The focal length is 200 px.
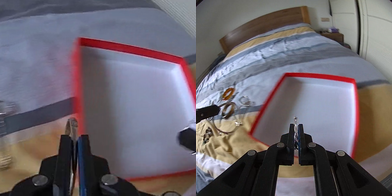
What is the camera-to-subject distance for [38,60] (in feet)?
0.958

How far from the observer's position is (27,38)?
0.309m

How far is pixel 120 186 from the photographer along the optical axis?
0.072 meters

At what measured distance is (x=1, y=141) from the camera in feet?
0.692

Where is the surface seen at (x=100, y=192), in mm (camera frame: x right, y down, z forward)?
(2, 37, 73)

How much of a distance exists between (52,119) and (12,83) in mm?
75

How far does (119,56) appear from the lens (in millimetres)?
333

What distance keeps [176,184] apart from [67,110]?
0.609ft

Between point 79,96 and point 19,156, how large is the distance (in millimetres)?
102

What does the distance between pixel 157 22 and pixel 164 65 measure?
0.180 meters

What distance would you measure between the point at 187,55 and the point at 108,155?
325mm

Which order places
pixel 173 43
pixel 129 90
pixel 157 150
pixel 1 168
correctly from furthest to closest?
pixel 173 43 → pixel 129 90 → pixel 157 150 → pixel 1 168

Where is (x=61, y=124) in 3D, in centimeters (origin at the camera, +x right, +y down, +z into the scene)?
(-4.6, 3.4, 25.1)

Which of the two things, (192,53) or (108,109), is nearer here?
(108,109)

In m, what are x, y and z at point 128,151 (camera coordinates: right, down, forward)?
(0.041, 0.070, 0.261)

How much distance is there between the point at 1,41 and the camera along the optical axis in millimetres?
288

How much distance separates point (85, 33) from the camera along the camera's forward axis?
1.177 feet

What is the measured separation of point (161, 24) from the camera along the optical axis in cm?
48.7

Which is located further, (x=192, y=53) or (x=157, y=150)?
(x=192, y=53)

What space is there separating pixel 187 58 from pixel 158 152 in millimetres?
258

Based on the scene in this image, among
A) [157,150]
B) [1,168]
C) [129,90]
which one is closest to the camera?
[1,168]

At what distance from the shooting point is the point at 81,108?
0.791 ft

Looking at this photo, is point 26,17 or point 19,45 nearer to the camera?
point 19,45
